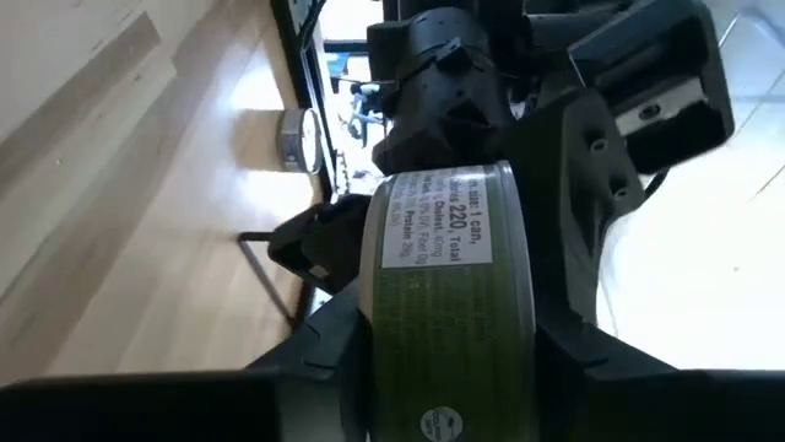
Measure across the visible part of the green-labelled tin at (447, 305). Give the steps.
True size: about 3.3 cm
Opposite edges: (364, 311), (533, 300)
Size in pixels = sqrt((533 - 364)^2 + (311 - 300)^2) = 169 px
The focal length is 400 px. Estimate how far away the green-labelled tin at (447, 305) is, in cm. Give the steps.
Depth = focal length * true size / size in pixels = 400 * 3.3 / 169 = 7.8 cm
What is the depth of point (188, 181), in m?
0.30
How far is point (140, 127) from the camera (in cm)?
24.8
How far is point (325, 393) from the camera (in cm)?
5.4
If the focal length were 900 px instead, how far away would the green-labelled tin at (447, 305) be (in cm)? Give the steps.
Depth = focal length * true size / size in pixels = 900 * 3.3 / 169 = 17.6 cm
